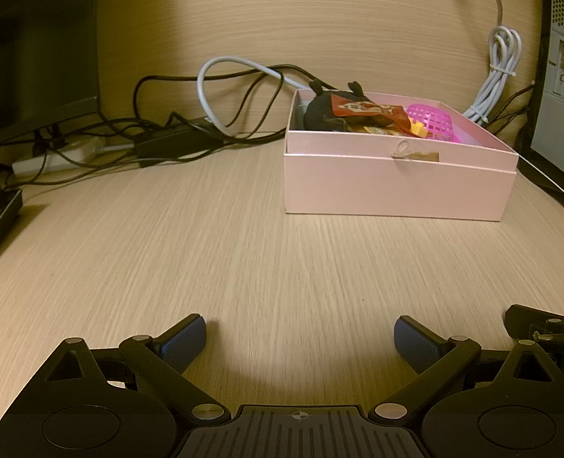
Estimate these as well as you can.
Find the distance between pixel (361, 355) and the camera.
The camera is 5.4 in from pixel (361, 355).
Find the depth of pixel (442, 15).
Roughly 12.5 in.
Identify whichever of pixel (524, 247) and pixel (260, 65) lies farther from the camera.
Pixel (260, 65), by depth.
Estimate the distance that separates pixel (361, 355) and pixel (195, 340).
My estimate is 3.0 in.
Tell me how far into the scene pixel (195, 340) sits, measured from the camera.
4.8 in or so.
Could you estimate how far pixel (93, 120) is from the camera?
It's 14.9 in away.
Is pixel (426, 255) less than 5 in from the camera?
No
